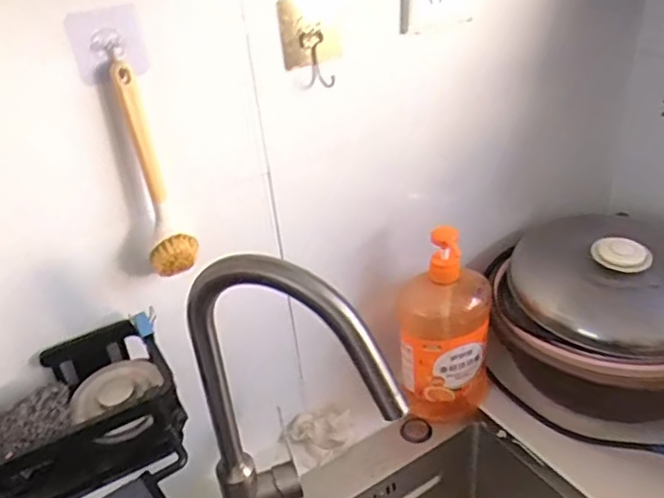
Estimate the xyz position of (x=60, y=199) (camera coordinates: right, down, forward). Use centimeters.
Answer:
(-23.9, -4.4, 52.3)

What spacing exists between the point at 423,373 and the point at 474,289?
0.126 m

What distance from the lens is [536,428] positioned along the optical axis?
76.7 cm

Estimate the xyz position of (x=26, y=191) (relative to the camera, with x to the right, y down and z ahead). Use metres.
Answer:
(-0.263, -0.049, 0.511)

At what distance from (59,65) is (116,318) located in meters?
0.239

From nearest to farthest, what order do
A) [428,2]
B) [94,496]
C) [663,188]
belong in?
[94,496]
[428,2]
[663,188]

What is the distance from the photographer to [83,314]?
0.570 m

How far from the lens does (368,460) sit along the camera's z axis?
2.523 feet

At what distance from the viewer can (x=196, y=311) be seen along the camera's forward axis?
0.504 meters

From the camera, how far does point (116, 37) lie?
482mm

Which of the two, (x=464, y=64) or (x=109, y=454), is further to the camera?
(x=464, y=64)

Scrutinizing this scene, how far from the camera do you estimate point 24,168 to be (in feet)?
1.650

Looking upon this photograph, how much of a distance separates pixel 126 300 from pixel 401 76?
528 millimetres

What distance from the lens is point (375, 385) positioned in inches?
17.70

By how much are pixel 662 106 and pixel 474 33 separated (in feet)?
0.922

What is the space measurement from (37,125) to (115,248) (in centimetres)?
12.8

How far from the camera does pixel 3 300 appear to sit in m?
0.537

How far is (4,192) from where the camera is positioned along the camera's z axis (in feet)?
1.656

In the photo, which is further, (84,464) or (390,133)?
(390,133)

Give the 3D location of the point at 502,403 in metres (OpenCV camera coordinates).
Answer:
(0.229, 0.208, 0.795)

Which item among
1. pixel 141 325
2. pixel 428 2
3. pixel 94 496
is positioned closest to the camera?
pixel 94 496

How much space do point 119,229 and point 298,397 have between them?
39.3 centimetres
